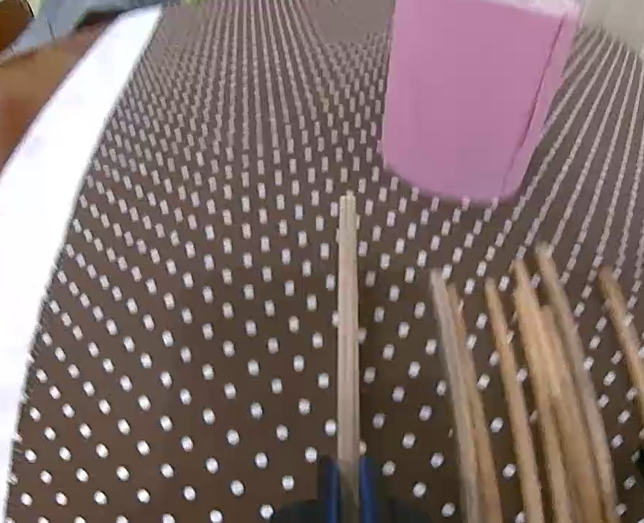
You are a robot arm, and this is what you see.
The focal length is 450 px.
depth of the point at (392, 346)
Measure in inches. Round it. 6 inches
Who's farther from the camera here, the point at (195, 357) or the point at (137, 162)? The point at (137, 162)
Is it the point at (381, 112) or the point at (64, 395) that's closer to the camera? The point at (64, 395)
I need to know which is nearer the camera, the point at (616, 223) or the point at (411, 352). The point at (411, 352)
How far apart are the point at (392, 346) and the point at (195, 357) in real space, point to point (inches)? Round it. 3 inches
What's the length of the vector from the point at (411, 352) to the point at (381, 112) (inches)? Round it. 6 inches
